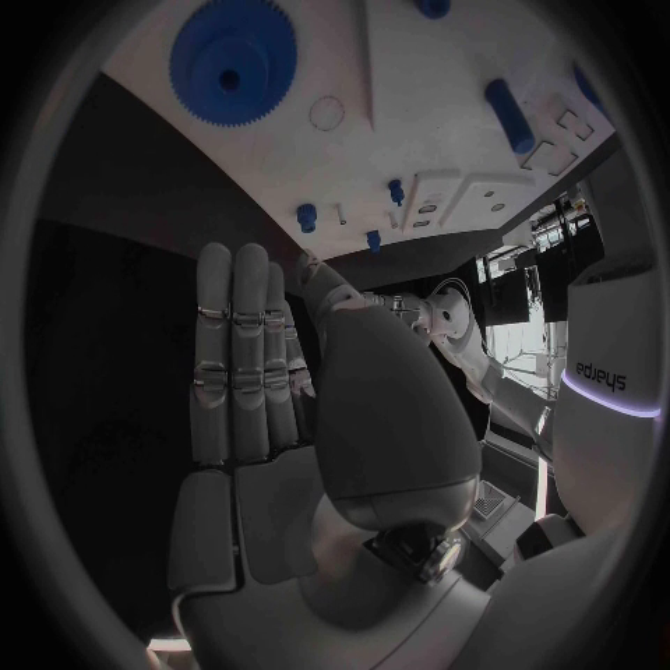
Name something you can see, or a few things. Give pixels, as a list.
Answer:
- gear [233, 63]

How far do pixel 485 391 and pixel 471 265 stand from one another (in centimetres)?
122.0

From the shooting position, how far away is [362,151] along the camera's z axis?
123mm

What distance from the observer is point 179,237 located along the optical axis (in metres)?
0.166

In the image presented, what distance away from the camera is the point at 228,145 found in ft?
0.303

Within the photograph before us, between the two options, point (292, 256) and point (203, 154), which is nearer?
point (203, 154)

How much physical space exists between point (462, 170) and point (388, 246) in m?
0.192

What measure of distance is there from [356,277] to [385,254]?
0.139 metres

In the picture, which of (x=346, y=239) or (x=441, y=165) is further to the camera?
(x=346, y=239)

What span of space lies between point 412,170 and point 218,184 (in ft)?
0.581

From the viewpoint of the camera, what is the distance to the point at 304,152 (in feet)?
0.384

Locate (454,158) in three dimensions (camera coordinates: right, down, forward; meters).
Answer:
(0.119, -0.133, 0.125)

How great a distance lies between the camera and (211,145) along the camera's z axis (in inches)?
3.43

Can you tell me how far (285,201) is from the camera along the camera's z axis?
0.167 m

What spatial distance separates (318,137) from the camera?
106 millimetres

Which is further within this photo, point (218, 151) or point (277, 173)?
point (277, 173)

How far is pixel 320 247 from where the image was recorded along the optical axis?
0.948 feet

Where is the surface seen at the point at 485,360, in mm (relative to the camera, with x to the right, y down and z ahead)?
(443, 61, 426)
